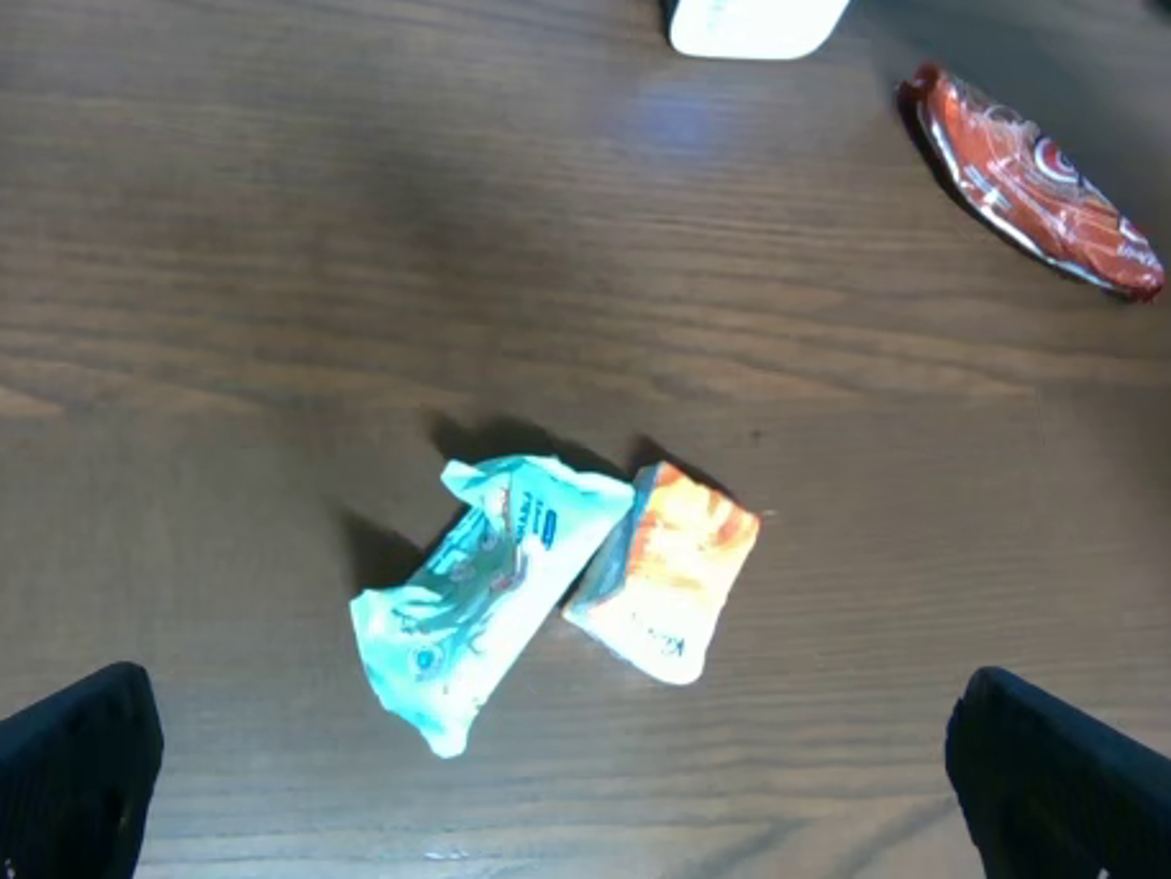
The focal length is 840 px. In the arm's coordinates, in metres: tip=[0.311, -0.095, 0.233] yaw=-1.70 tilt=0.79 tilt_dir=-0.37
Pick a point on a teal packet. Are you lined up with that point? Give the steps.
Teal packet: at (444, 626)
Spot straight below the gripper: (406, 688)
Offset right in the picture ≈ 0.012 m
Offset up in the picture ≈ 0.021 m
Picture right, in the arm's axes = (cos(yaw), sin(yaw)) = (cos(-1.70), sin(-1.70)) = (-0.129, -0.992)
Picture up, in the arm's axes = (-sin(yaw), cos(yaw)) = (0.992, -0.129)
Move = offset right × picture right + offset up × picture up = 0.012 × (-0.129, -0.992) + 0.021 × (0.992, -0.129) = (0.019, -0.015) m
Goal = tip + move = (0.311, -0.095) + (0.019, -0.015) = (0.330, -0.110) m
Distance to move = √(0.019² + (-0.015)²) = 0.024 m
Lined up (within 0.02 m)? 0.024 ≥ 0.02, so no
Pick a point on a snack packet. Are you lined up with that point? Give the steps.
Snack packet: at (649, 600)
Spot straight below the gripper: (406, 688)
Offset right in the picture ≈ 0.090 m
Offset up in the picture ≈ 0.033 m
Picture right, in the arm's axes = (cos(yaw), sin(yaw)) = (cos(-1.70), sin(-1.70)) = (-0.129, -0.992)
Picture up, in the arm's axes = (-sin(yaw), cos(yaw)) = (0.992, -0.129)
Move = offset right × picture right + offset up × picture up = 0.090 × (-0.129, -0.992) + 0.033 × (0.992, -0.129) = (0.021, -0.094) m
Goal = tip + move = (0.311, -0.095) + (0.021, -0.094) = (0.332, -0.189) m
Distance to move = √(0.021² + (-0.094)²) = 0.096 m
Lined up (within 0.02 m)? 0.096 ≥ 0.02, so no
